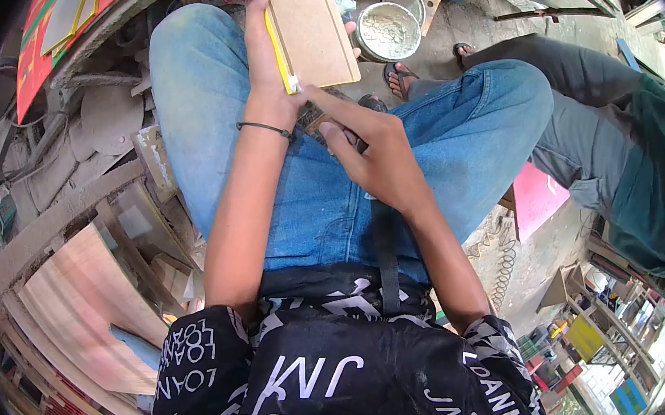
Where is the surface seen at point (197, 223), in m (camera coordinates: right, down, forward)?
(-0.167, 0.017, 0.279)

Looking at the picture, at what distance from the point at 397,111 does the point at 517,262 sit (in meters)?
1.537

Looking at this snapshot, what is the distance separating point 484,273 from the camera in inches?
51.43

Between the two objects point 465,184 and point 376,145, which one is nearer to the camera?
point 376,145

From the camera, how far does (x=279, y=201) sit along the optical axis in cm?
28.7

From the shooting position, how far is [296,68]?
0.677ft

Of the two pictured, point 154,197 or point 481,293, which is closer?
point 481,293

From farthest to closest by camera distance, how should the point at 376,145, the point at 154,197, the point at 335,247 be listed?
the point at 154,197 → the point at 335,247 → the point at 376,145

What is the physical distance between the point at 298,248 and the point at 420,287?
17.7cm

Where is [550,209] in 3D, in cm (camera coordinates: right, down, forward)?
(63.5, -0.5, 53.4)

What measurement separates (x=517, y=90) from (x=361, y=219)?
26.3 centimetres

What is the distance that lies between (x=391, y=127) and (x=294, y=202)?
0.143 meters

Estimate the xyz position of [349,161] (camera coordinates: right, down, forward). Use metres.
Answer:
(0.014, -0.040, 0.218)

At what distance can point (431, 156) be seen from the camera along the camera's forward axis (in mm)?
289

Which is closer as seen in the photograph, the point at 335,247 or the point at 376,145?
the point at 376,145

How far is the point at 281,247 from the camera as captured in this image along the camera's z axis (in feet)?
0.998

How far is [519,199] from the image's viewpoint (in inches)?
19.52

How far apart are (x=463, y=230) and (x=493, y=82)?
0.204 metres

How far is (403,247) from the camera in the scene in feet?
0.995

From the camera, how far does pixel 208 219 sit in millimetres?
268

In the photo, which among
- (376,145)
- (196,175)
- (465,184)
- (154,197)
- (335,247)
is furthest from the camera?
(154,197)

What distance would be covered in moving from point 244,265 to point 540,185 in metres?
0.688

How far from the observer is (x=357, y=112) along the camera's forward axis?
196 mm
